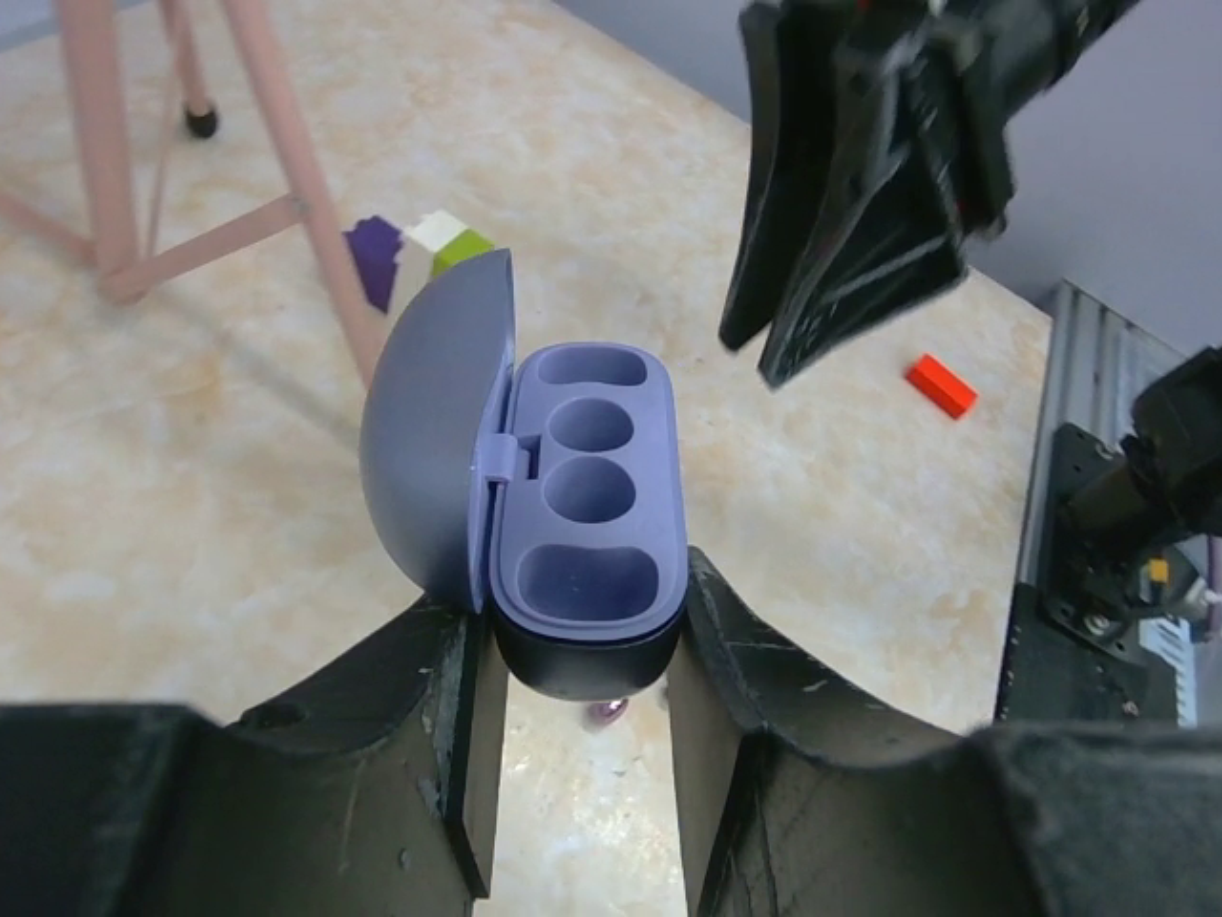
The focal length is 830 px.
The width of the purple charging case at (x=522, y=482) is 5.0 centimetres.
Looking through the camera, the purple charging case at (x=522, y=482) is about 11.9 centimetres away.
